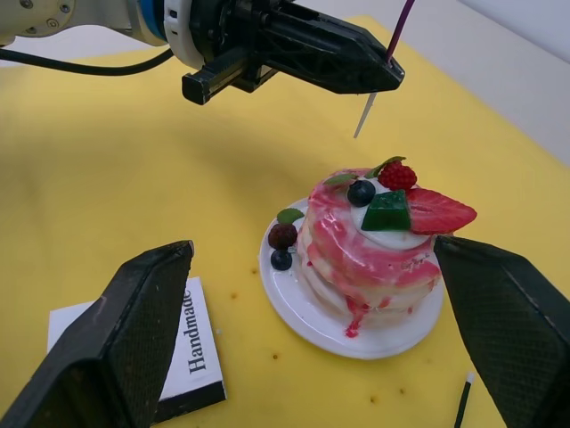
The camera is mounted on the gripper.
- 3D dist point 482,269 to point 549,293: 15 mm.
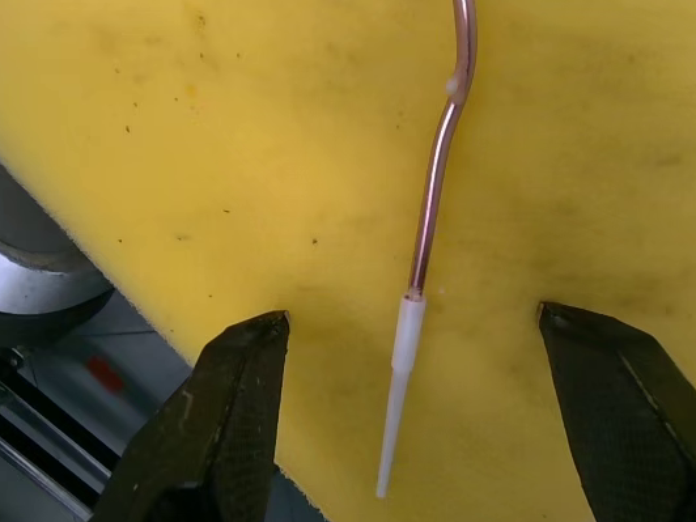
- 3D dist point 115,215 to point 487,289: 76 mm.
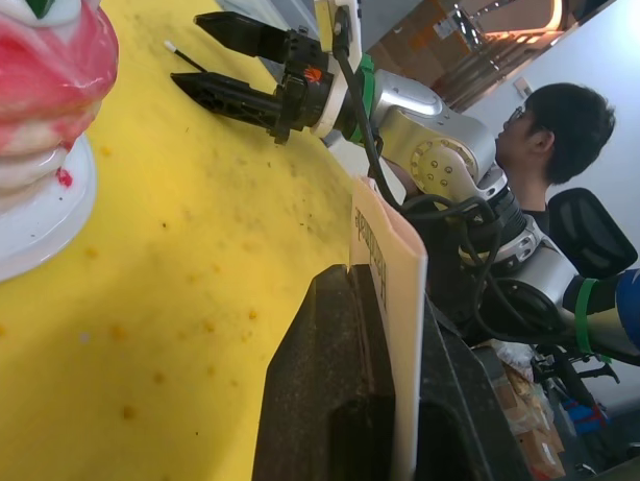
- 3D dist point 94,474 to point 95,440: 9 mm.
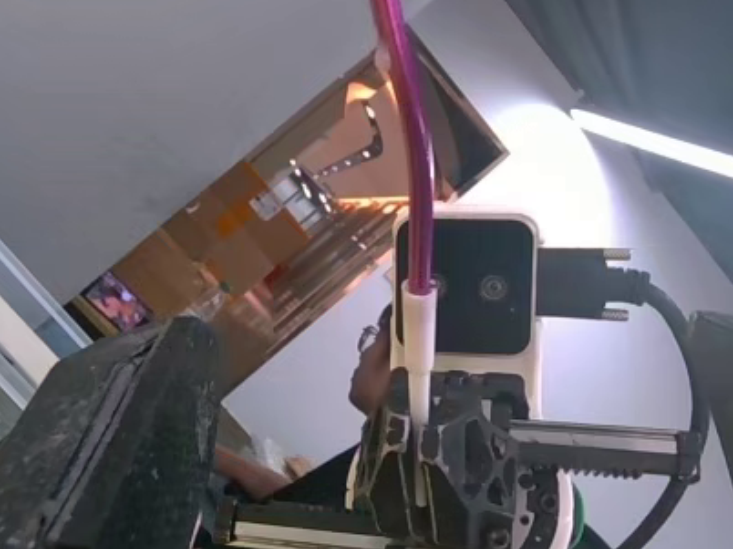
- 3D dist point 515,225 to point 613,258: 33 mm.
